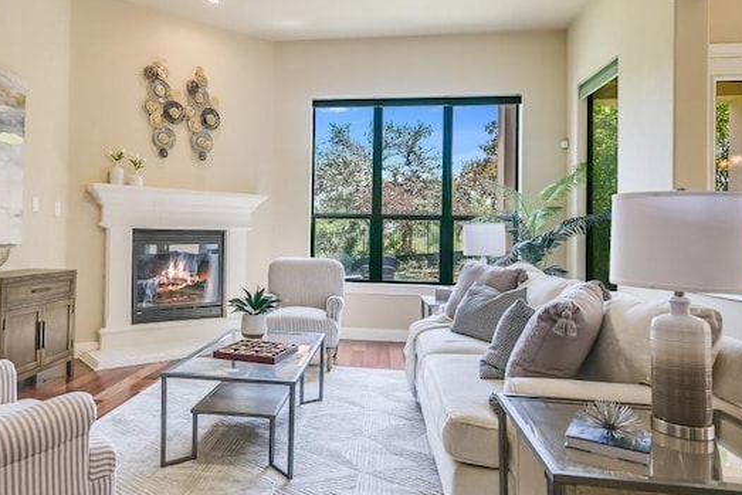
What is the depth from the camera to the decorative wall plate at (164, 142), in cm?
492.2
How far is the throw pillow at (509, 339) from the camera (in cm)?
234.0
